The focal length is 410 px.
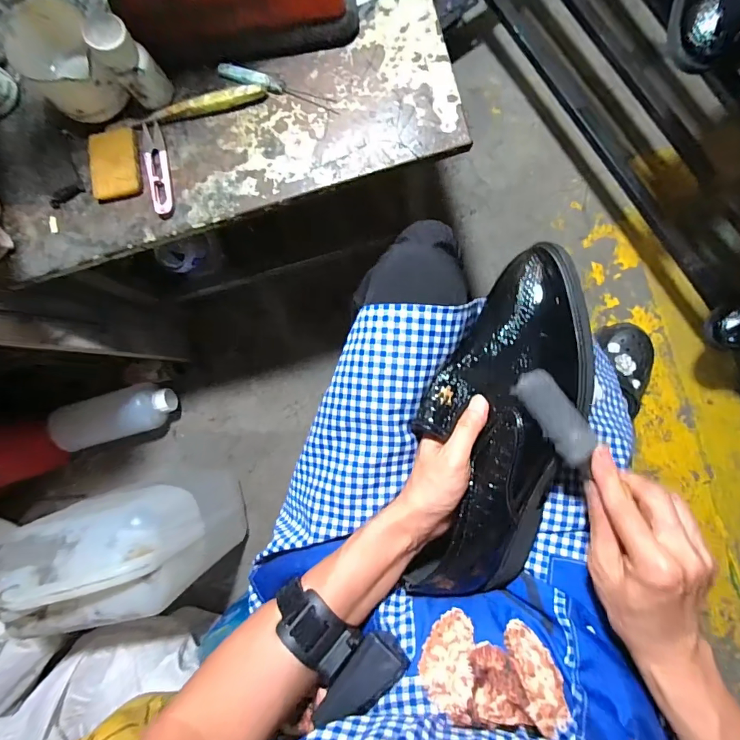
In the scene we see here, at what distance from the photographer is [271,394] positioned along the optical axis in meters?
0.823

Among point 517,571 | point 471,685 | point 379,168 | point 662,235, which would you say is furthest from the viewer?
point 662,235

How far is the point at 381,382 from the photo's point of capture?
1.059ft

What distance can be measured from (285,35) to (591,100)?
651 millimetres

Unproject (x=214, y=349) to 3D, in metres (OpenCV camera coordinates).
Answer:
(-0.297, -0.041, 0.800)

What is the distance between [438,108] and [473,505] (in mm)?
384

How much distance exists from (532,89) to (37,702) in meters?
1.354

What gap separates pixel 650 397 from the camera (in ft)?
2.456

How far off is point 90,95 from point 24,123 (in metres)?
0.124

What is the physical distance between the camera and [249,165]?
0.436 metres

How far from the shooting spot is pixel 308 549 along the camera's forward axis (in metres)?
0.351

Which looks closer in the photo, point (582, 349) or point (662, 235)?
point (582, 349)

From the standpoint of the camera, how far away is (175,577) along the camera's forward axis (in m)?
0.597

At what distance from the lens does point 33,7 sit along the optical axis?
1.335 ft

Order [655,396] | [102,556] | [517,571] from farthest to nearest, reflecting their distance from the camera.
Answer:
[655,396] → [102,556] → [517,571]

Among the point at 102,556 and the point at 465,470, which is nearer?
the point at 465,470

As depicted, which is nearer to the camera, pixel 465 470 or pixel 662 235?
pixel 465 470

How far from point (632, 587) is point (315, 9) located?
0.547 meters

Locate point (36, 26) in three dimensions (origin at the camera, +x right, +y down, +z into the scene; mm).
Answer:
(-329, -339, 413)

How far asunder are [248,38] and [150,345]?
49.1 cm

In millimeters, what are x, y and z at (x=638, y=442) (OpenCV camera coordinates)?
(504, 134, 756)

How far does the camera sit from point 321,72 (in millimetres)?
432

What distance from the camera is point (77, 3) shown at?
0.452 m
